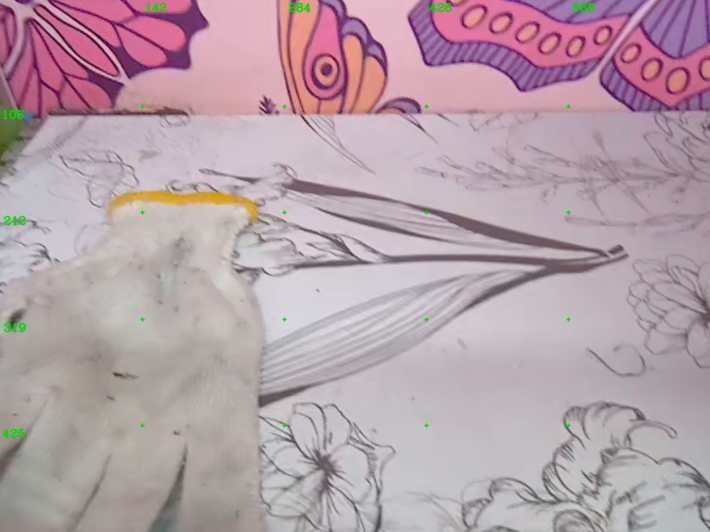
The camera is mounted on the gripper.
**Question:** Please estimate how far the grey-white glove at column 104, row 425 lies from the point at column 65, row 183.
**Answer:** 188 millimeters

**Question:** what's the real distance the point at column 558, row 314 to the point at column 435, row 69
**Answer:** 216 millimeters

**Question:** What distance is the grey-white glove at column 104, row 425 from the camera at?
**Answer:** 226 millimeters

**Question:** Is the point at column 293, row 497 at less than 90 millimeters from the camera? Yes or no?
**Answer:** no

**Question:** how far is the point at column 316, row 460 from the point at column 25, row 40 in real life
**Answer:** 363 millimeters

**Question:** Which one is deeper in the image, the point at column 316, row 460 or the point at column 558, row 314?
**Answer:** the point at column 558, row 314

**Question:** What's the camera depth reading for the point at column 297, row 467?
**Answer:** 220 millimeters

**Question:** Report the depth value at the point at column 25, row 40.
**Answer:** 439 millimeters

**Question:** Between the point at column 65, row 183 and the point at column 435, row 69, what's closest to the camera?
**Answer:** the point at column 65, row 183

